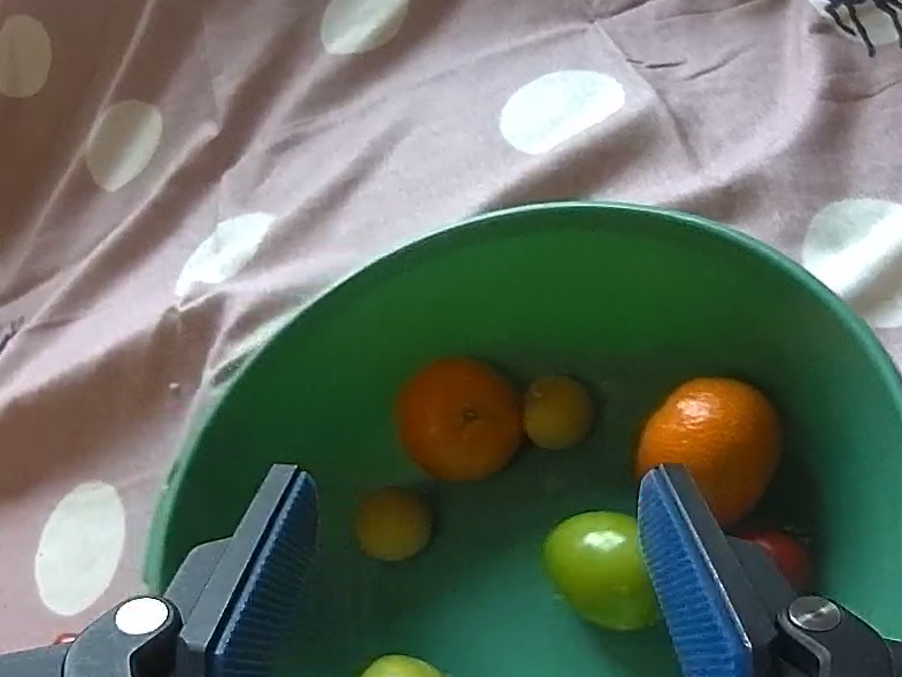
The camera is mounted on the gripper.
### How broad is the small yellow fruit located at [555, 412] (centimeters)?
~2.4 centimeters.

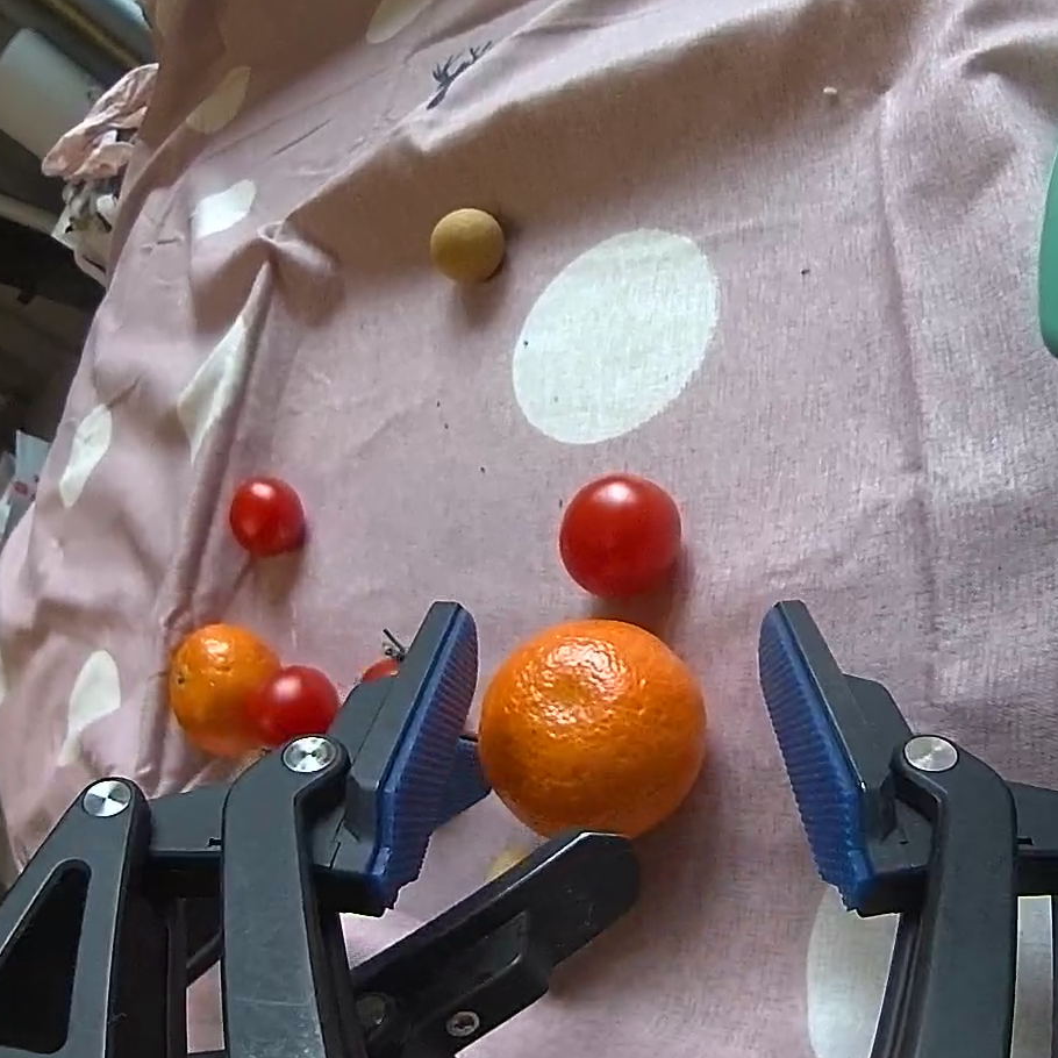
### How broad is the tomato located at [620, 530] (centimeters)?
~2.7 centimeters.

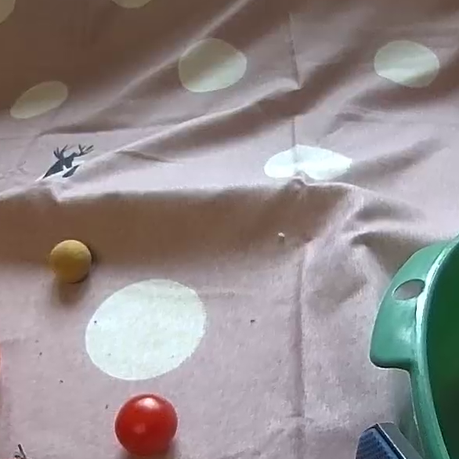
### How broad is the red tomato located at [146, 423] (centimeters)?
~2.7 centimeters.

